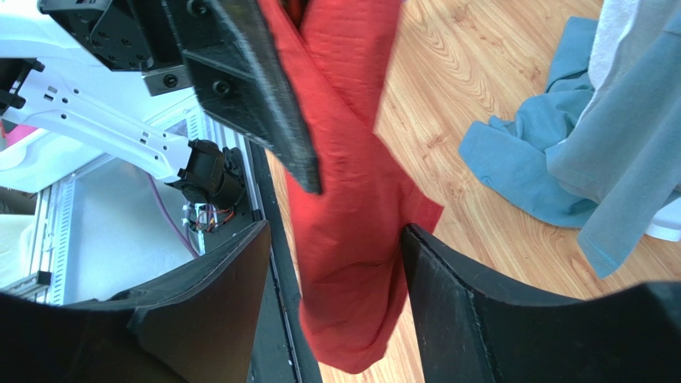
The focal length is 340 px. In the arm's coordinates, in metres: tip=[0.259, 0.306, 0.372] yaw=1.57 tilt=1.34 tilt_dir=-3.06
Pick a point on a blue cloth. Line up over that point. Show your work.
Blue cloth: at (502, 148)
Going straight down, the gripper lands at: (334, 229)
Offset right in the image ≈ 0.134 m
Offset up in the image ≈ 0.202 m
Image right, in the arm's axes = (cos(yaw), sin(yaw)) = (cos(1.57), sin(1.57)) = (0.001, 1.000)
Image up, in the arm's axes = (-sin(yaw), cos(yaw)) = (-1.000, 0.001)
Move = offset right × image right + offset up × image up = 0.134 × (0.001, 1.000) + 0.202 × (-1.000, 0.001) = (-0.202, 0.134) m
Target = tip + move = (0.259, 0.306) + (-0.202, 0.134) = (0.057, 0.440) m
Length of the move = √((-0.202)² + 0.134²) = 0.242 m
Lined up before the move (within 0.02 m)? 0.242 ≥ 0.02, so no
